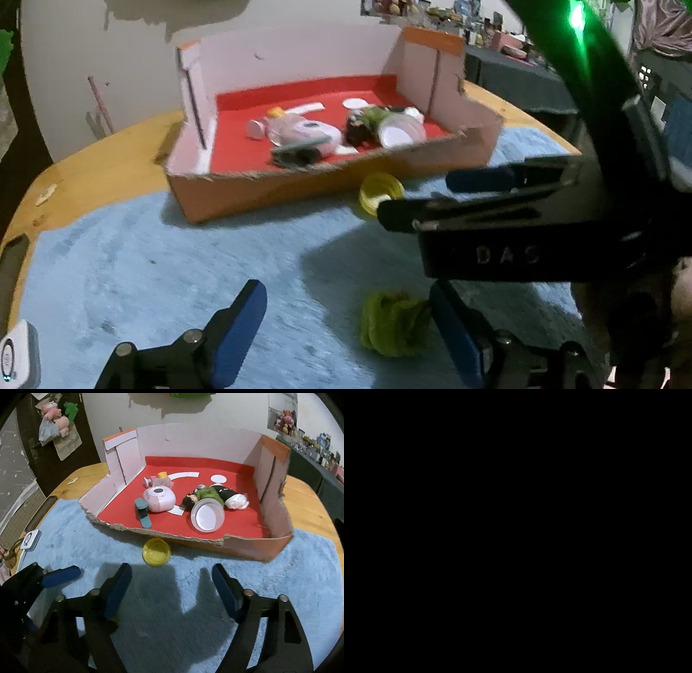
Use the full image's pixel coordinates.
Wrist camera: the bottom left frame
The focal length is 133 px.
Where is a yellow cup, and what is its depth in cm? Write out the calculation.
Position in the image: (156, 551)
Edge pixels: (142, 551), (171, 551)
Span in the image = 171 - 142 = 29 px
Real span ≈ 3.2 cm
Depth = focal length * real span / span in the image = 133 * 3.2 / 29 = 14.7 cm
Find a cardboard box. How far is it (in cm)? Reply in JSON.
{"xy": [273, 544], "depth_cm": 9.1}
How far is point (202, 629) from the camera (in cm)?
9.4
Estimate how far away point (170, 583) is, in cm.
12.7
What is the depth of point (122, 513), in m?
0.20
